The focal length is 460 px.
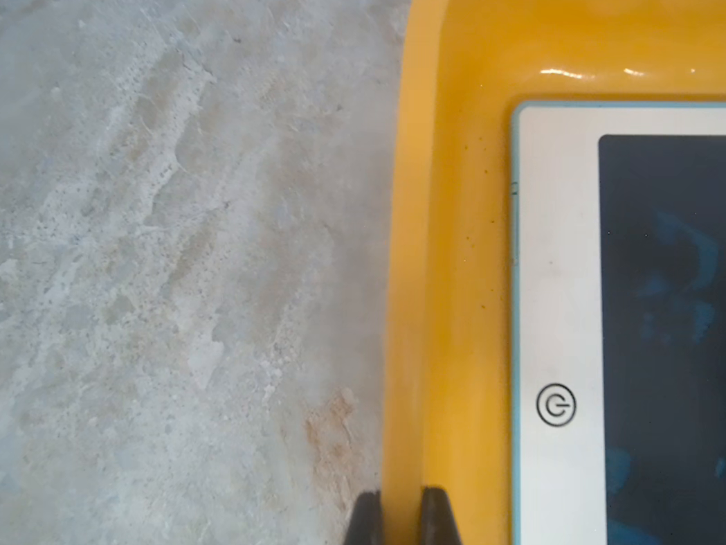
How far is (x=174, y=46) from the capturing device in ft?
0.618

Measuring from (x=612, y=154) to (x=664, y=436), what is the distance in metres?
0.083

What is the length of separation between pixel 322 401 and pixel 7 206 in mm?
144

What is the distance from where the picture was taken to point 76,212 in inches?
7.51

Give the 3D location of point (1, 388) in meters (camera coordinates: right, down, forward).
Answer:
(-0.136, 0.041, 0.192)

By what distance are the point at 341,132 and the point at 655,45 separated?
11.1 centimetres

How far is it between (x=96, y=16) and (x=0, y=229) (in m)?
0.088

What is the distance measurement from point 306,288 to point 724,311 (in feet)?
0.451

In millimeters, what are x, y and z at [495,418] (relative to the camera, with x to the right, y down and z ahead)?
(43, 44, 150)

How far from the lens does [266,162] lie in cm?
18.1

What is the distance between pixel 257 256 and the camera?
18.0cm

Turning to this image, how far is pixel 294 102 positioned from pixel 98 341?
4.46 inches

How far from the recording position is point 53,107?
7.65 inches

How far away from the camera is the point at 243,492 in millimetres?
176

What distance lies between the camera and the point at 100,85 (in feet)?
0.630

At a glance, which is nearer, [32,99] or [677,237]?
[677,237]

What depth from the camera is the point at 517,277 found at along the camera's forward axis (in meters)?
0.147

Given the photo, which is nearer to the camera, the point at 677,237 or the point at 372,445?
the point at 677,237

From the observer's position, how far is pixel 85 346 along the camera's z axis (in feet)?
0.616

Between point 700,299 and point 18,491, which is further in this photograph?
point 18,491

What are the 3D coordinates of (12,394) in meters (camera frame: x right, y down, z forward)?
(-0.132, 0.043, 0.191)
